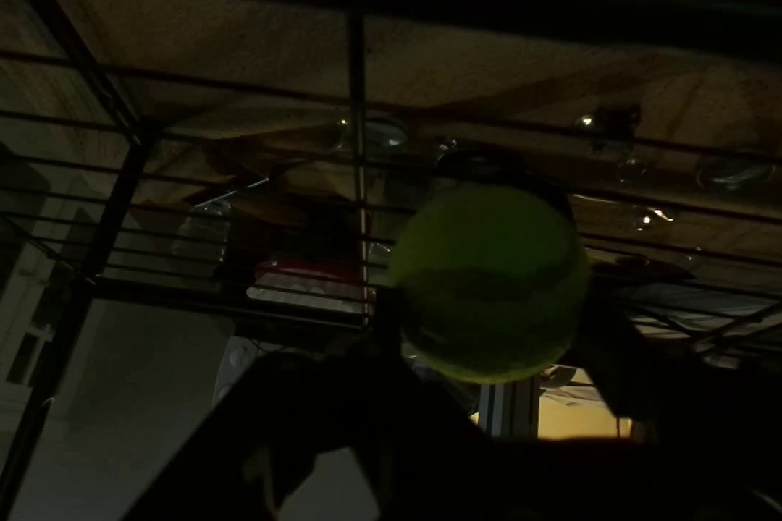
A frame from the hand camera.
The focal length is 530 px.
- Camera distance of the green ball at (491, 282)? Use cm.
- Roughly 15.1 cm.
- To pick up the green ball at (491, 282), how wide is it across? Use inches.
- About 2.3 in, judging by the image.
